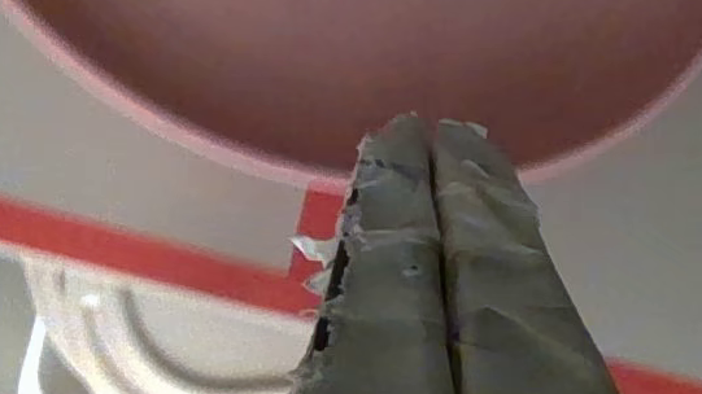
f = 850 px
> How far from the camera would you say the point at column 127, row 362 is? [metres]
0.260 m.
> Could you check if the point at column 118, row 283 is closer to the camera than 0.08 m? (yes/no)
No.
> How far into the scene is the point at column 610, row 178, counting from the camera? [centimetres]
20.2 cm.
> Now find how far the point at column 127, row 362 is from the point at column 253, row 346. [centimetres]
3.9 cm.
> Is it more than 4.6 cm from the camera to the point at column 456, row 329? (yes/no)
Yes.
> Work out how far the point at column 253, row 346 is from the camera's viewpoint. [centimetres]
26.6 cm.
